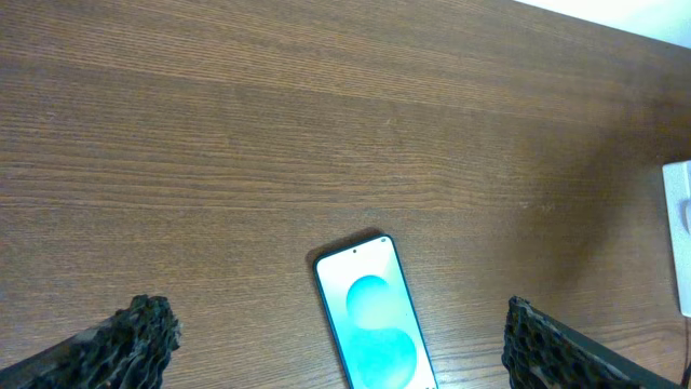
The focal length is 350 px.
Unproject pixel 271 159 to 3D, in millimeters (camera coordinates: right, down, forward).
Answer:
(-62, -30, 293)

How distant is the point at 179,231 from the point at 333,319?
0.14m

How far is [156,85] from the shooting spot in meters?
0.27

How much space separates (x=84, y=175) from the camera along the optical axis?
0.24m

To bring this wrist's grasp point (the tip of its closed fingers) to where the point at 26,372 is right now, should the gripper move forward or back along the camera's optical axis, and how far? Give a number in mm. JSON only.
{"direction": "back", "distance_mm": 36}

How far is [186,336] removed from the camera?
25.4 centimetres

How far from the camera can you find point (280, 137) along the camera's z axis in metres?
0.30

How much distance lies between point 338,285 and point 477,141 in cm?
21.5

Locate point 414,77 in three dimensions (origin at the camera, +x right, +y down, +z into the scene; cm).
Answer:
(6.9, -12.0, 35.5)

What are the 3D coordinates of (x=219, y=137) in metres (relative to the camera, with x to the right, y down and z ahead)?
(-0.101, -0.046, 0.280)

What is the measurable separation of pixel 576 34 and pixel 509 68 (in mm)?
140

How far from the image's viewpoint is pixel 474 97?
0.38 meters

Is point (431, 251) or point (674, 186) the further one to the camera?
point (674, 186)

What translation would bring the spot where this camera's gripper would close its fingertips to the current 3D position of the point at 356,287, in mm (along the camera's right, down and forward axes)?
(10, 44, 200)

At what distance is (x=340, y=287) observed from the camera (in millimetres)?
291

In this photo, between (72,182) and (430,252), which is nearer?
(72,182)

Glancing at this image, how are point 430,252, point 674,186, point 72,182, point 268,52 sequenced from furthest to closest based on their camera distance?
point 674,186
point 430,252
point 268,52
point 72,182

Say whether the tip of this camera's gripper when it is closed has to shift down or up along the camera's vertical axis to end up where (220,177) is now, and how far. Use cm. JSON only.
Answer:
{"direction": "up", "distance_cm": 4.8}

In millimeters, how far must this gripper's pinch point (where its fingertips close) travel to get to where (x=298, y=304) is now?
202

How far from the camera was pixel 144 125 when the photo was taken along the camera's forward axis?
26.2 centimetres

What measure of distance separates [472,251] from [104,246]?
31.7 cm

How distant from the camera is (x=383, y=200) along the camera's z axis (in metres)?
0.33

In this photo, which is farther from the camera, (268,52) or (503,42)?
(503,42)

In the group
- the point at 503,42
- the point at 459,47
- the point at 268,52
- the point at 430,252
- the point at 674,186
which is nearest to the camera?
the point at 268,52

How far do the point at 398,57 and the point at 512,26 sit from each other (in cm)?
17.0

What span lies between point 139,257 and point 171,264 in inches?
0.84

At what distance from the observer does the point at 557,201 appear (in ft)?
1.33
